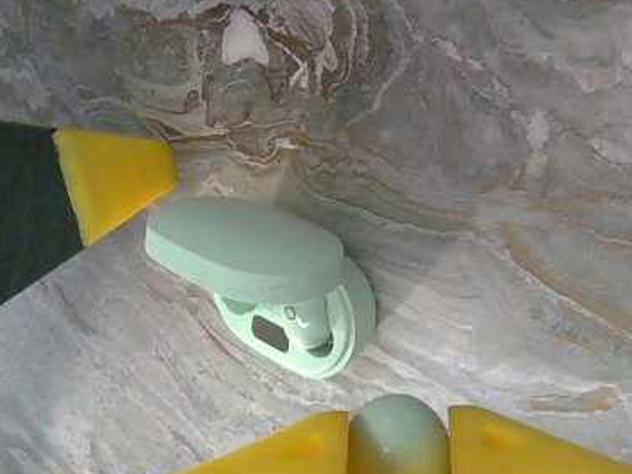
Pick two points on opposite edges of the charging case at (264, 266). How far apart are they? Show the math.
Physical span: about 6.4 cm
Edges: (191, 198), (357, 352)
Apparent span = sqrt((357 - 191)^2 + (352 - 198)^2) = 226 px
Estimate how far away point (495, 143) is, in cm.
17.3
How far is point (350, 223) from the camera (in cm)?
20.5
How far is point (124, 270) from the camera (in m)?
0.277
